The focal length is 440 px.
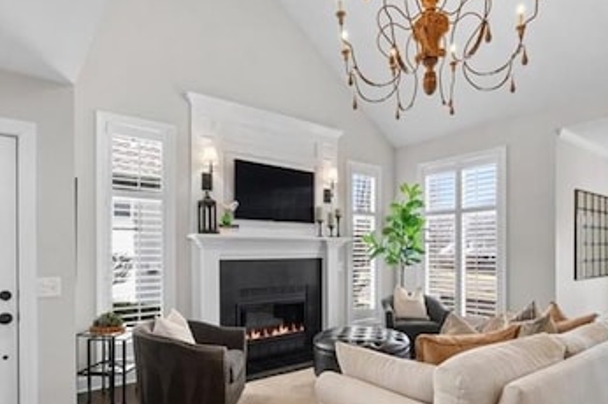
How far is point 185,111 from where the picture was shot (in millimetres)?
5056

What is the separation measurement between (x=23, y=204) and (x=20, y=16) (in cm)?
110

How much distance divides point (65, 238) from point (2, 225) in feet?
1.13

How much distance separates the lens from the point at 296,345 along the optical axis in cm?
554

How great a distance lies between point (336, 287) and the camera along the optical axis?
5.92 metres

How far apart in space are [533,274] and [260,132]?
12.6 ft

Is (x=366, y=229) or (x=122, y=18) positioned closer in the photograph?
(x=122, y=18)

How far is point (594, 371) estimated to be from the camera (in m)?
1.90

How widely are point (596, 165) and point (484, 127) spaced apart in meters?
1.77

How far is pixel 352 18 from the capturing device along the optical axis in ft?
18.4

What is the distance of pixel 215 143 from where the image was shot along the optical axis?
5.18 meters

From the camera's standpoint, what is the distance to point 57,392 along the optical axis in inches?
110

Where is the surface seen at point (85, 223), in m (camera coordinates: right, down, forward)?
(-2.10, 0.25, 4.30)

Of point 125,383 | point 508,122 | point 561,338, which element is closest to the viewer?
point 561,338

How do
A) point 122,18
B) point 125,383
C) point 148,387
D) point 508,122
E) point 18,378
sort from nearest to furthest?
point 18,378
point 148,387
point 125,383
point 122,18
point 508,122

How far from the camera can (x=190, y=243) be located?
4.87 metres

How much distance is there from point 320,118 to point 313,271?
6.95 feet

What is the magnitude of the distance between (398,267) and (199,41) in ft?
13.9

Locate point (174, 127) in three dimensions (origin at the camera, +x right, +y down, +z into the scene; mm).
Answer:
(-1385, -764, 4936)

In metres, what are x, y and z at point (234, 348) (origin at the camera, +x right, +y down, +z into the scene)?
(-0.62, 1.35, 3.83)

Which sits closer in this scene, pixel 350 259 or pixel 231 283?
pixel 231 283

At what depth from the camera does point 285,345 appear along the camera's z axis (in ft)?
17.8

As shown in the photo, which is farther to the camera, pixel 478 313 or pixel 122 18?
pixel 478 313
